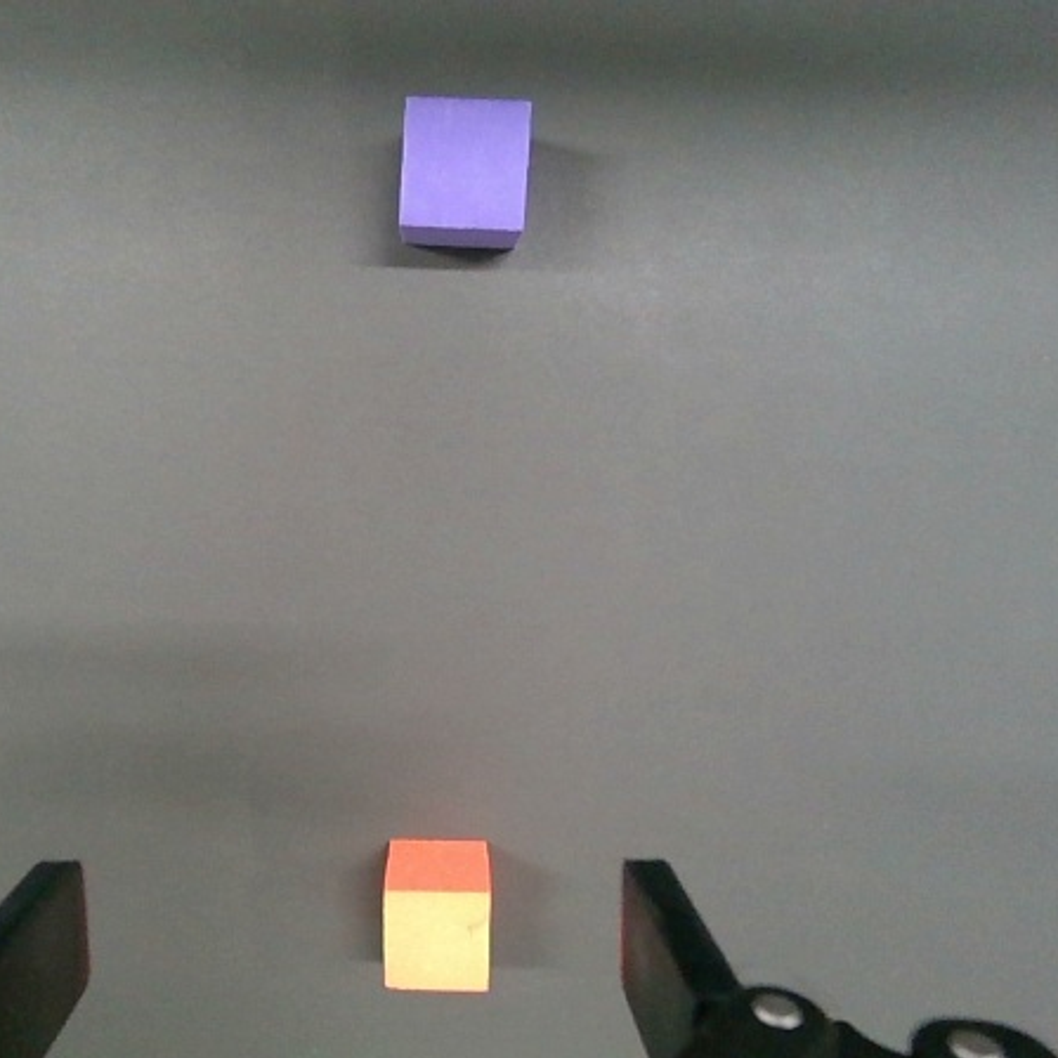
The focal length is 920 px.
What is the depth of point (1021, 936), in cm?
55.9
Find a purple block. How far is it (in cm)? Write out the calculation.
Location: (466, 171)
Opposite edges: (399, 170), (527, 176)
Apparent size = √((527 - 399)² + (176 - 170)²) = 128 px
Physical size ≈ 6.1 cm
Depth = focal length · physical size / apparent size = 920 · 6.1 / 128 = 43.8 cm
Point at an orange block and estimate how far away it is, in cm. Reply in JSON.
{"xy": [435, 912], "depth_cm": 50.9}
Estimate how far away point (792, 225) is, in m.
0.489
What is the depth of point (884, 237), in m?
0.488
